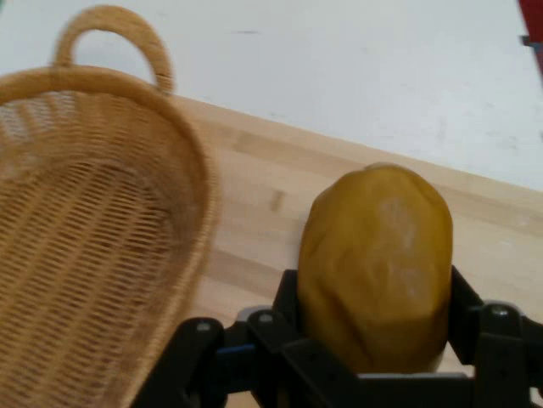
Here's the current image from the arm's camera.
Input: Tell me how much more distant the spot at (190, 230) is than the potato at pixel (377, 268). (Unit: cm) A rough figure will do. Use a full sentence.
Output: The distance from the camera to the spot at (190, 230) exceeds that to the potato at pixel (377, 268) by 26 cm.
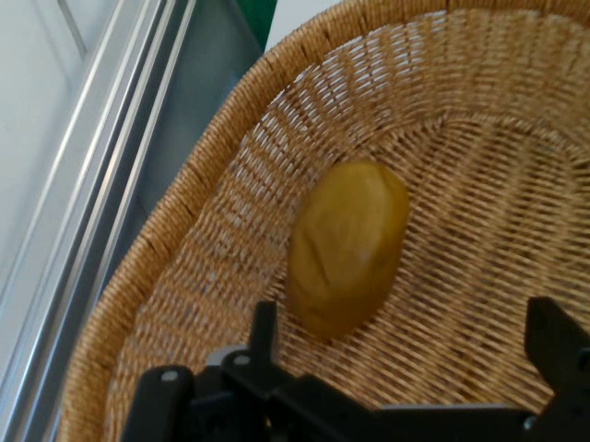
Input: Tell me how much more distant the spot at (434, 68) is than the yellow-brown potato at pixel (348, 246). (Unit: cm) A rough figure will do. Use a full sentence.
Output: The distance from the camera to the spot at (434, 68) exceeds that to the yellow-brown potato at pixel (348, 246) by 7 cm.
